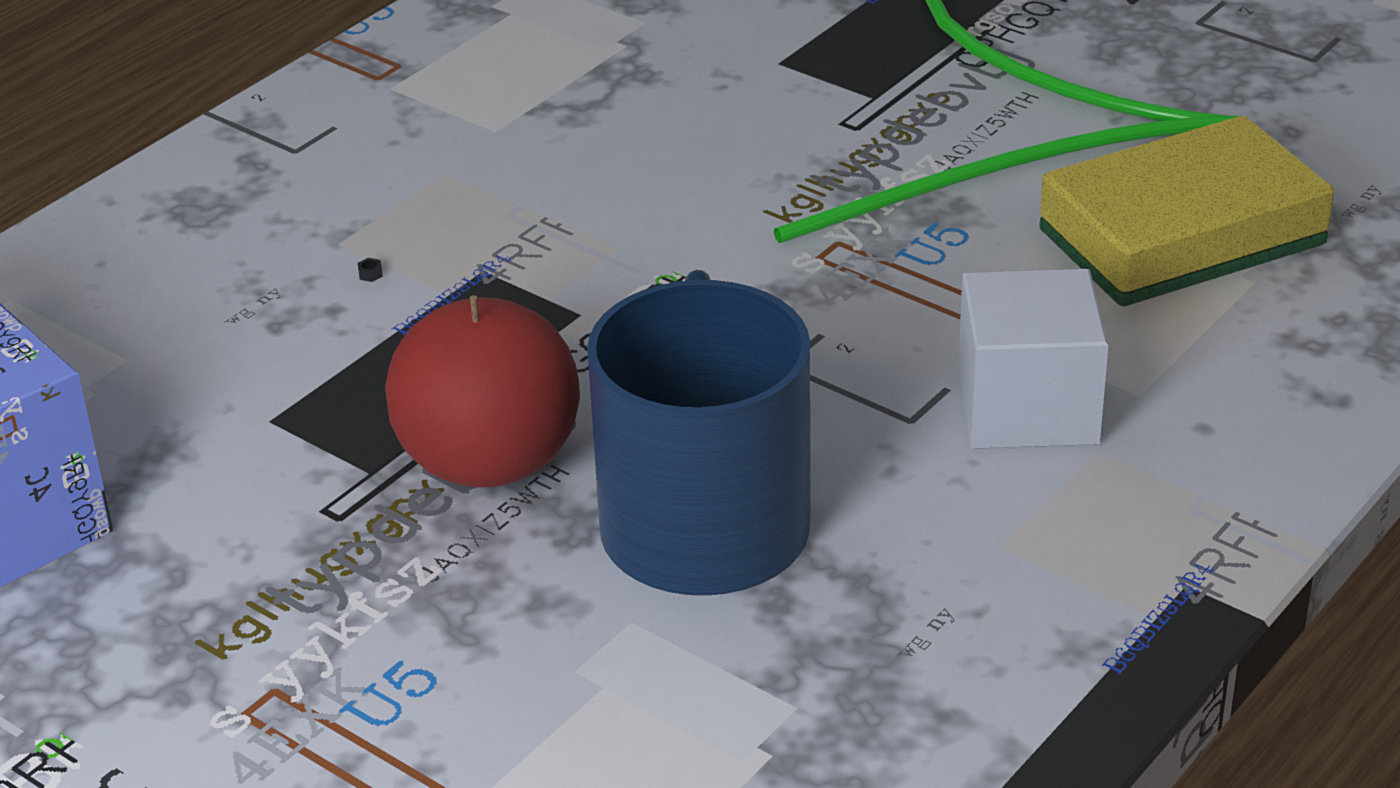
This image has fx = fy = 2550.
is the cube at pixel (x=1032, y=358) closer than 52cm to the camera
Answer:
no
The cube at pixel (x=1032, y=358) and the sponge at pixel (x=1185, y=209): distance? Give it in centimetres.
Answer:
13.8
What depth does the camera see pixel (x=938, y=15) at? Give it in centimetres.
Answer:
120.1
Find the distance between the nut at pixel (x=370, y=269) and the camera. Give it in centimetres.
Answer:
104.9
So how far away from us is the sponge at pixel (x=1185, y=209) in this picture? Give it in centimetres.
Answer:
102.6
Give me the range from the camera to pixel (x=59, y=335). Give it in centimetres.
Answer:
102.7
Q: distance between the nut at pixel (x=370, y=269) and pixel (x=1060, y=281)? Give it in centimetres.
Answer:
28.6
